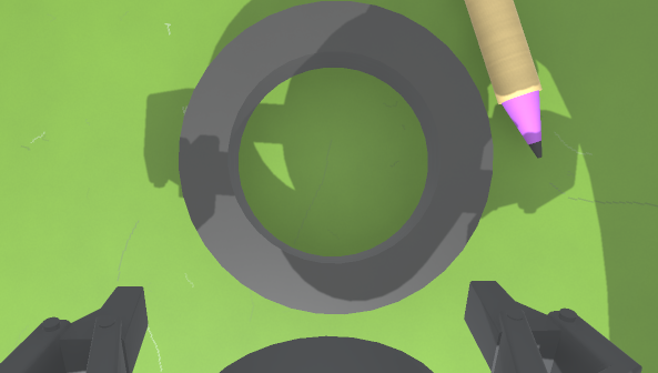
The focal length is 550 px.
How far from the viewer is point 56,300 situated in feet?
0.72

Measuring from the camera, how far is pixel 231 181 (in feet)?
0.65

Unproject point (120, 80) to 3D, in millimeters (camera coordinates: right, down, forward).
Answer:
(-86, -44, 221)

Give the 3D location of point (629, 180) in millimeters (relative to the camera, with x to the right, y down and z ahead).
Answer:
(116, -2, 222)

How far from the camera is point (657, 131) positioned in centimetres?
22.2

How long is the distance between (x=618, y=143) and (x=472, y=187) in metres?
0.07

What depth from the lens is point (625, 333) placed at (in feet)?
0.72

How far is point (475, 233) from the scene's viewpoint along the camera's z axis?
8.69 inches

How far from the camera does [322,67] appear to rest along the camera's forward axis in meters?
0.22

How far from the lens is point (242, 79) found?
0.20 meters

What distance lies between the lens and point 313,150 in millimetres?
221

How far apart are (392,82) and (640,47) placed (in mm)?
98
